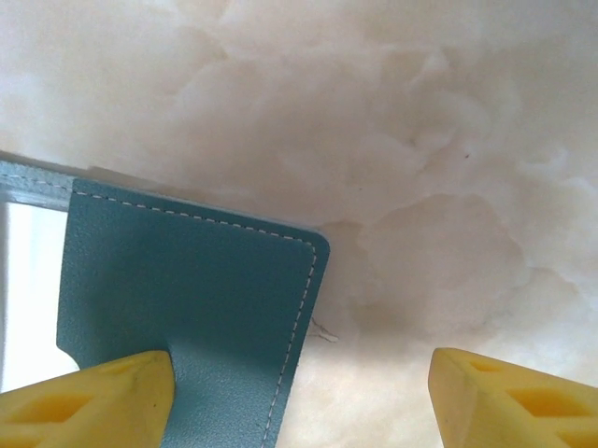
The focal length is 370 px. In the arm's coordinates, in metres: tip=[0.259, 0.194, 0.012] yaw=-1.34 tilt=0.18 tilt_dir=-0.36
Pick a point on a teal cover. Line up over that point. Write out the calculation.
Teal cover: pixel (212, 287)
Where the gripper would land: (301, 365)
Offset right in the picture ~ -0.021 m
Offset up in the picture ~ 0.023 m
Picture right, in the arm's axes = (cos(yaw), sin(yaw)) = (cos(-1.34), sin(-1.34)) = (0.229, -0.973)
Picture up, in the arm's axes = (-sin(yaw), cos(yaw)) = (0.973, 0.229)
Move = offset right * picture right + offset up * picture up = -0.021 * (0.229, -0.973) + 0.023 * (0.973, 0.229) = (0.018, 0.026) m
Goal = tip + move = (0.259, 0.194) + (0.018, 0.026) = (0.277, 0.220) m
Distance to move = sqrt(0.018**2 + 0.026**2) = 0.032 m
Lined up already (within 0.02 m)? 0.032 >= 0.02, so no
